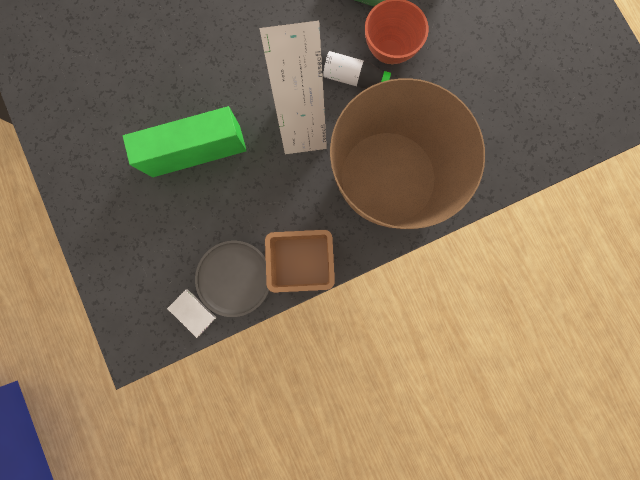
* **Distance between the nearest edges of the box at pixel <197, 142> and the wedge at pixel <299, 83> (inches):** 3
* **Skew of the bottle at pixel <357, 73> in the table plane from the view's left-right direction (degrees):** 16
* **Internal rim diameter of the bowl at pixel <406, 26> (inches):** 4
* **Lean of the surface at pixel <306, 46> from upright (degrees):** 29
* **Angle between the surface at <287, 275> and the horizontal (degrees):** 0
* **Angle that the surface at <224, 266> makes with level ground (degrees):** 0
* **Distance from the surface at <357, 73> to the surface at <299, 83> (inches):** 6
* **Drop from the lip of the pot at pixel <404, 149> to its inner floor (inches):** 5
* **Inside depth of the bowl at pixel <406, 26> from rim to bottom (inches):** 2
